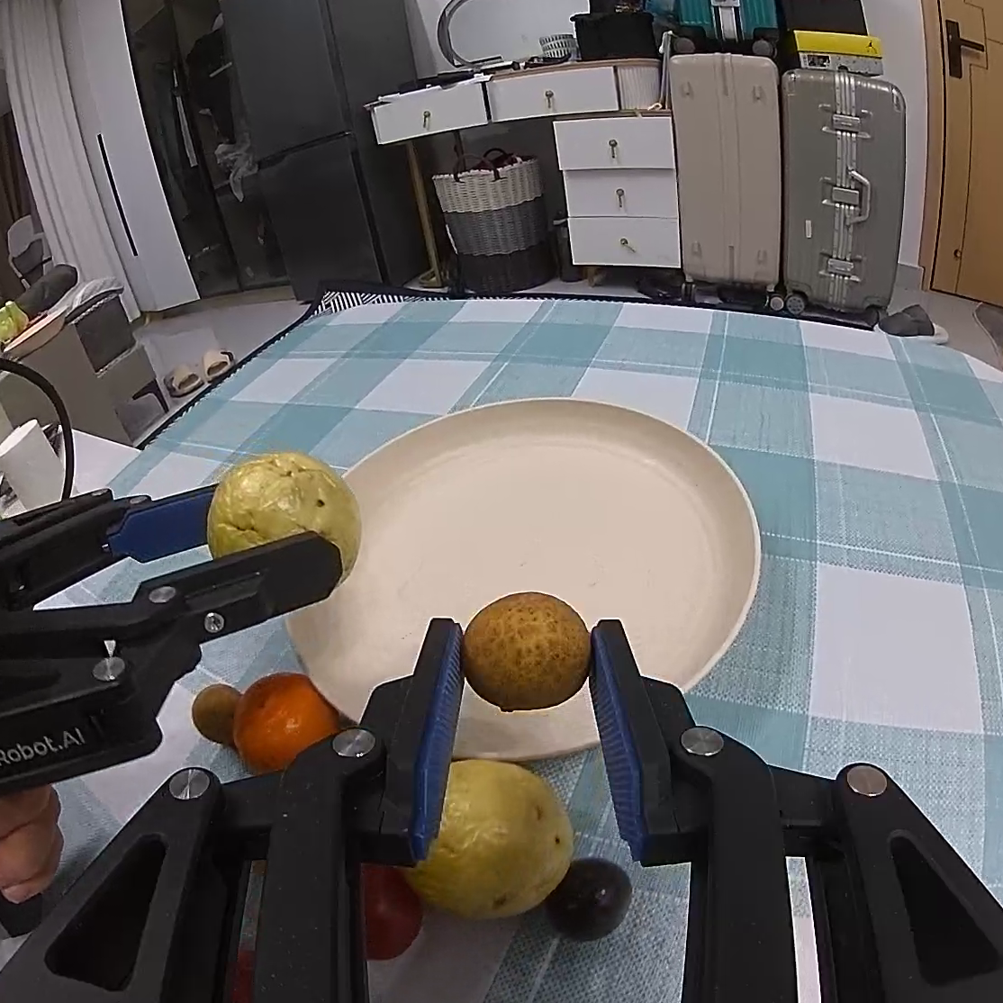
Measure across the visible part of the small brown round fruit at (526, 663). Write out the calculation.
Physical span: about 2.5 cm
Edges: (526, 592), (526, 709)
Apparent span = 709 - 592 = 117 px
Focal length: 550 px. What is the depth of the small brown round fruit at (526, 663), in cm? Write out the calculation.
Distance = focal length * physical span / apparent span = 550 * 2.5 / 117 = 11.8 cm
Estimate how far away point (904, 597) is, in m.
0.20
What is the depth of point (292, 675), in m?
0.19
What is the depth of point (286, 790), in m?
0.07
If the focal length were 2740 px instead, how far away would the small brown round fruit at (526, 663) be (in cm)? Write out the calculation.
Distance = focal length * physical span / apparent span = 2740 * 2.5 / 117 = 58.5 cm
